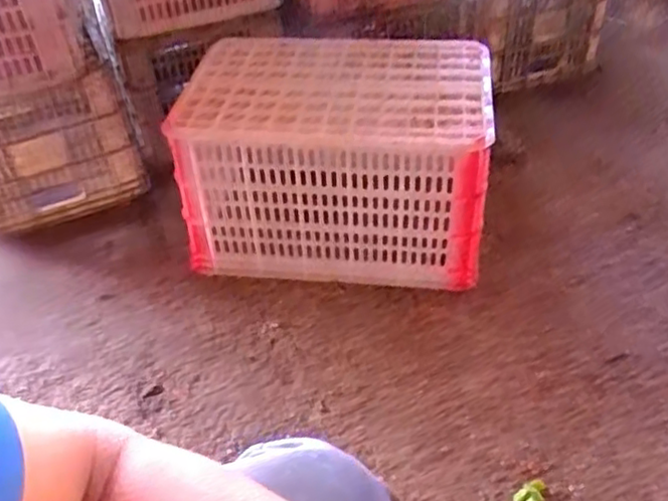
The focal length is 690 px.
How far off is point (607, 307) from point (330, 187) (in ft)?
1.628

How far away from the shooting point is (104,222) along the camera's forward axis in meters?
1.358

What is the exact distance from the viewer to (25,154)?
123.5 cm

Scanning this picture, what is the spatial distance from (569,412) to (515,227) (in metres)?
0.434

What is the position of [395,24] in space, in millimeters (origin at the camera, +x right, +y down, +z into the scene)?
(129, -472, 1433)

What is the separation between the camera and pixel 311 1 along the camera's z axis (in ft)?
4.498

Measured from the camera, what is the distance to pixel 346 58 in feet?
3.892

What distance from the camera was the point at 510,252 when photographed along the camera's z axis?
4.120 ft

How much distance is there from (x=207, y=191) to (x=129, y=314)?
9.57 inches

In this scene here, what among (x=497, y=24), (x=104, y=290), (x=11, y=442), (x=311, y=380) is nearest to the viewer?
(x=11, y=442)

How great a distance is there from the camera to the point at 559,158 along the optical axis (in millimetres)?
1436

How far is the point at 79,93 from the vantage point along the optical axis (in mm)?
1232

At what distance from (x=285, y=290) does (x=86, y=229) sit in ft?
1.526

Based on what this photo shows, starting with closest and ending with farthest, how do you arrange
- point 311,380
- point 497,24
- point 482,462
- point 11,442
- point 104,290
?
point 11,442 < point 482,462 < point 311,380 < point 104,290 < point 497,24

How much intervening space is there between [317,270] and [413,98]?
32.9 centimetres

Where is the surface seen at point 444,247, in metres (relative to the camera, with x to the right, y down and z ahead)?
(0.180, -0.004, 1.120)

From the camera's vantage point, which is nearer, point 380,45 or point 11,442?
point 11,442

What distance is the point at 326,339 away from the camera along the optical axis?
108.5 cm

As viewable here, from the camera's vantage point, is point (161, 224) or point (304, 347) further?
point (161, 224)

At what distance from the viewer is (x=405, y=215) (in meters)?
1.086

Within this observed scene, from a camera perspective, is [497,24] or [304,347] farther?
[497,24]

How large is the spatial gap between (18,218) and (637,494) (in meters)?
1.140

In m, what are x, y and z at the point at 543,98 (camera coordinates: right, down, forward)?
(0.497, -0.361, 1.622)
